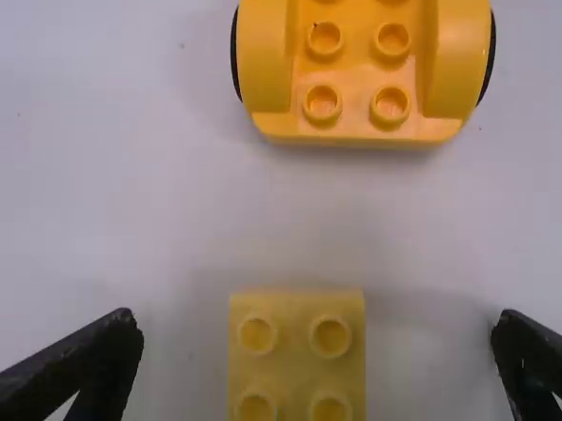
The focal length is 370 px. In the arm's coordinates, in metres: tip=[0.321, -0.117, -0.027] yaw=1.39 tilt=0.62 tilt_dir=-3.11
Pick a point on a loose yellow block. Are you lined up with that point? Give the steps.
Loose yellow block: pixel (298, 364)
Where the gripper would land if lowered vertically: (314, 330)
Error right in the image ≈ -0.002 m
Error up in the image ≈ -0.004 m
Image right, in the arm's axes = (cos(yaw), sin(yaw)) = (cos(1.39), sin(1.39)) = (0.180, 0.984)
Image up, in the arm's axes = (-sin(yaw), cos(yaw)) = (-0.984, 0.180)
Move = error right * image right + error up * image up = -0.002 * (0.180, 0.984) + (-0.004) * (-0.984, 0.180) = (0.004, -0.003) m
New position = tip + move = (0.321, -0.117) + (0.004, -0.003) = (0.325, -0.120) m
Length of the move = sqrt(0.004^2 + (-0.003)^2) = 0.005 m
Lined up (within 0.02 m)? 0.005 < 0.02, so yes
